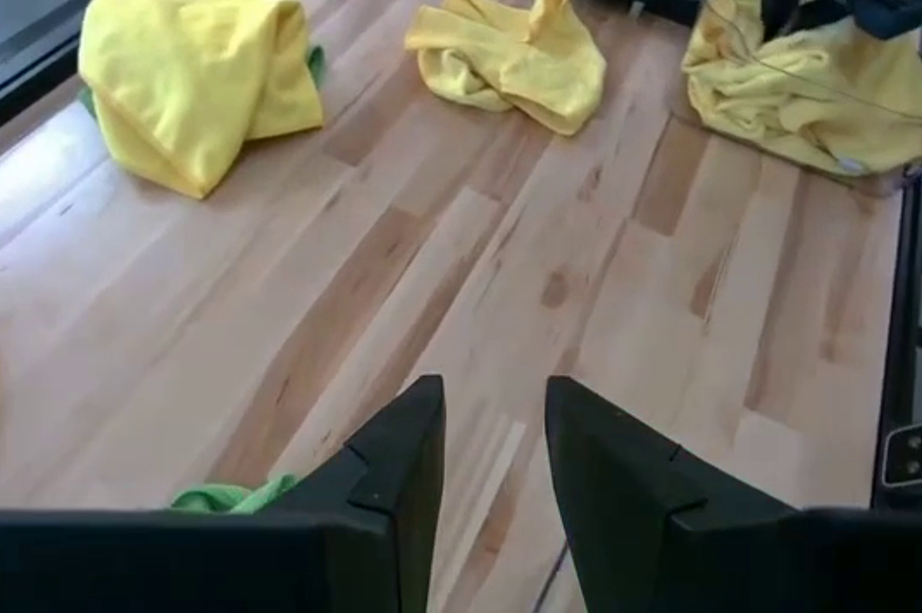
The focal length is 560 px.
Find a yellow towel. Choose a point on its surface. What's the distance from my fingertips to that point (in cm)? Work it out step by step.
Where the fingertips would meet: at (502, 405), depth ≈ 11.0 cm
Yellow towel: at (192, 55), depth ≈ 42.7 cm
Ahead = object depth - fingertip depth = 42.7 - 11.0 = 31.7 cm
Right of the fingertips ≈ -20.9 cm
Down from the fingertips ≈ -21.4 cm
Straight-line distance = sqrt(ahead^2 + right^2 + down^2) = sqrt(31.7^2 + (-20.9)^2 + (-21.4)^2) = 43.6 cm
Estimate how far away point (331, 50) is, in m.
0.551
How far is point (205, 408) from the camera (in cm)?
36.6
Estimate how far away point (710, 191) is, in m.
0.505
